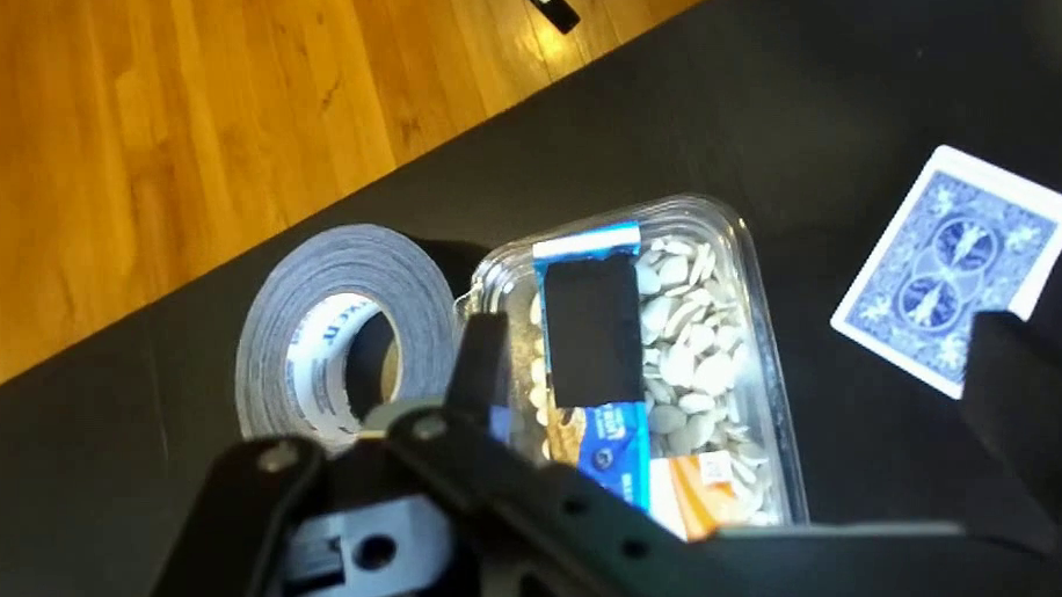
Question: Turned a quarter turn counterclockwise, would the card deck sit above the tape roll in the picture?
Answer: yes

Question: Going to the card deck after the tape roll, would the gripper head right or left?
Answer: right

